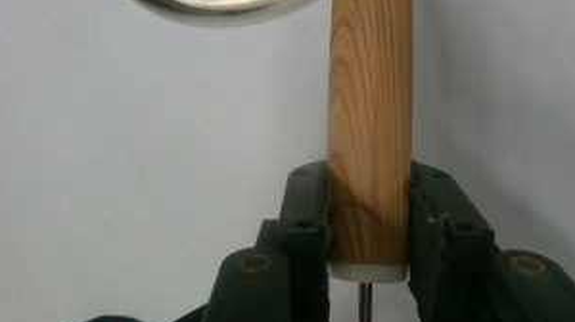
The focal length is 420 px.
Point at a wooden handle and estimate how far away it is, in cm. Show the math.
Pixel: (372, 8)
Edges: (328, 115), (411, 115)
Span in the image = 411 - 328 = 83 px
Actual span ~ 2.1 cm
Distance from the camera = focal length * actual span / span in the image = 420 * 2.1 / 83 = 10.6 cm
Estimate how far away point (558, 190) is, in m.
0.136
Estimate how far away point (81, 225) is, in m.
0.170
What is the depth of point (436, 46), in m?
0.150
